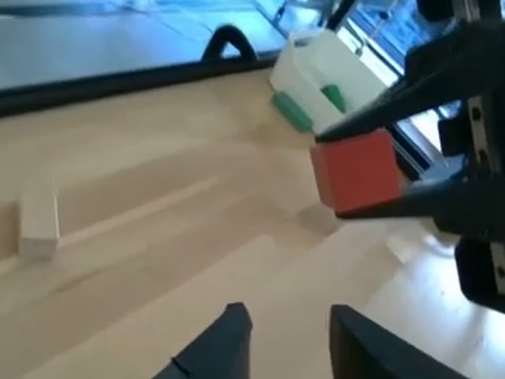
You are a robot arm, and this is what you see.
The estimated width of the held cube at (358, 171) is 3.6 centimetres.
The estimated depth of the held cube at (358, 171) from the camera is 19.8 centimetres.
